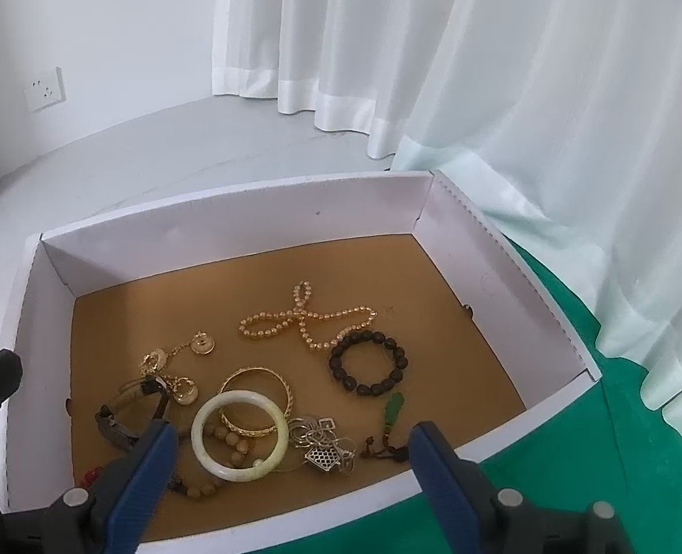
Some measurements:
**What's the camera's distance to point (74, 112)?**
approx. 59.1 centimetres

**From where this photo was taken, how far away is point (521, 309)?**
approx. 34.0 centimetres

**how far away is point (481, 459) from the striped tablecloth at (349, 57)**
not found

